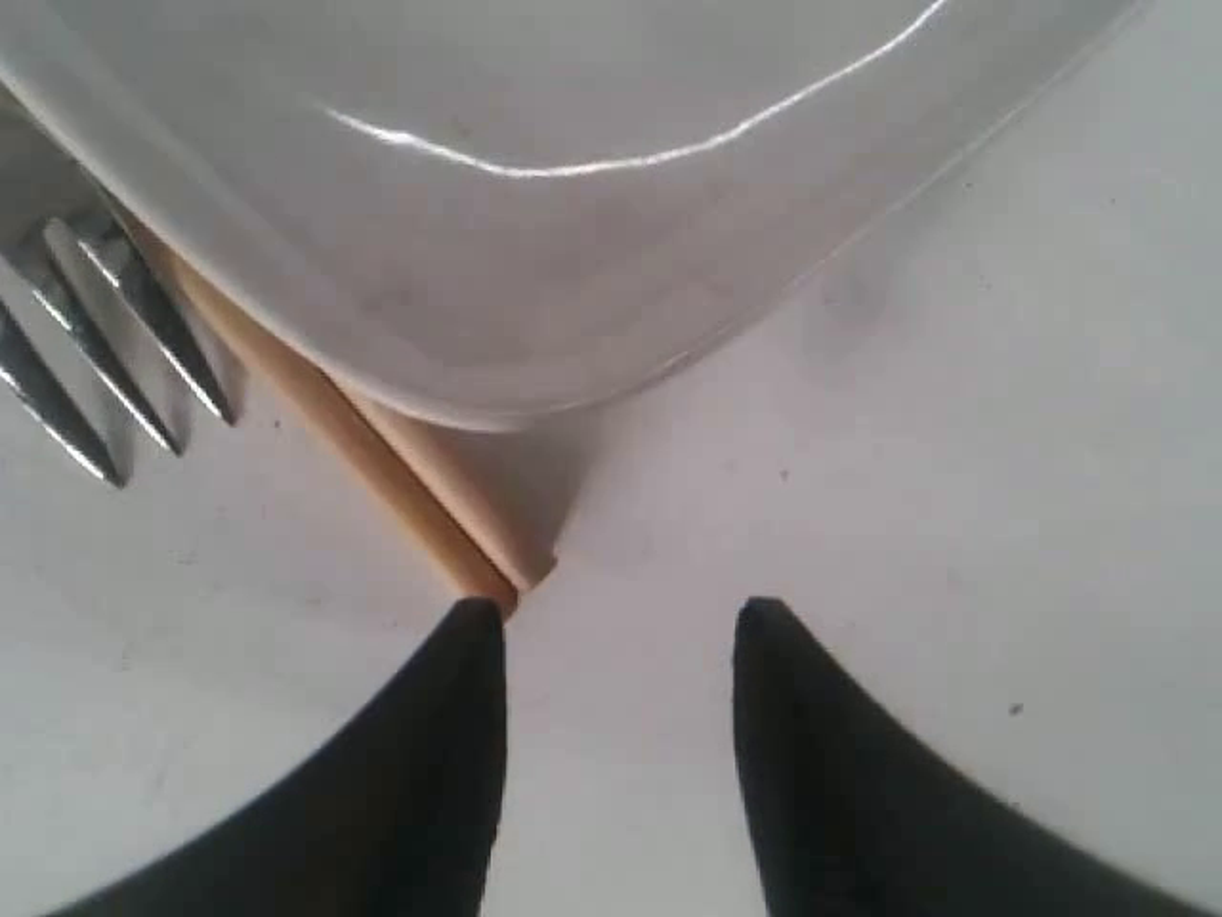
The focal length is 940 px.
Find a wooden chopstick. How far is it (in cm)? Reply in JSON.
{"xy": [294, 377], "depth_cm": 13.3}
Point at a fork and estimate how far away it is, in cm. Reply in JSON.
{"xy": [65, 247], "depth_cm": 12.6}
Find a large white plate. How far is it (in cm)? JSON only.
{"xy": [499, 209], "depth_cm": 14.0}
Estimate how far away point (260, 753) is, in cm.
13.2
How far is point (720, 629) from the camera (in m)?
0.15
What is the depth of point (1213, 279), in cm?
17.3
